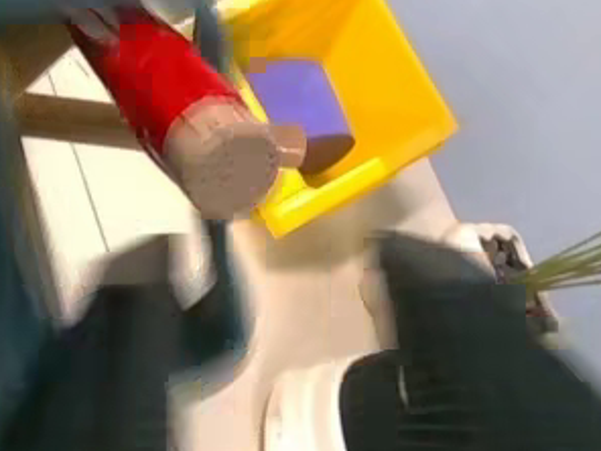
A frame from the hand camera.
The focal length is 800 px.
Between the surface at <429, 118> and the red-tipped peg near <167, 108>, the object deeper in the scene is the surface at <429, 118>.
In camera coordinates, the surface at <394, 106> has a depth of 20.0 in.
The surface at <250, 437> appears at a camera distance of 14.4 in.
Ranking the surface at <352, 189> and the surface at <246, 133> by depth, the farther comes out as the surface at <352, 189>.
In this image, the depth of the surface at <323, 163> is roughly 18.3 in.
